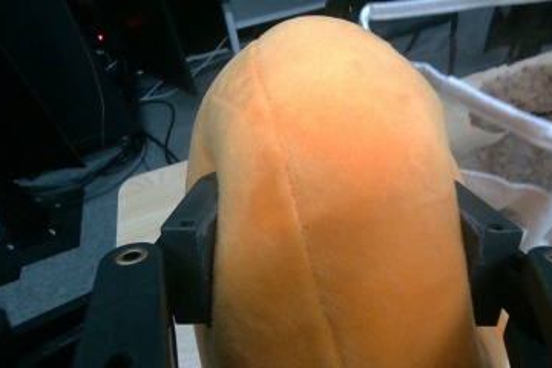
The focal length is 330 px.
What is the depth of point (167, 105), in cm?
173.4
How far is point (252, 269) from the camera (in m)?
0.072
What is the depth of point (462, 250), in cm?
7.7
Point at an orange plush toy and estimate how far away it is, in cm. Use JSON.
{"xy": [342, 293], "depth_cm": 6.9}
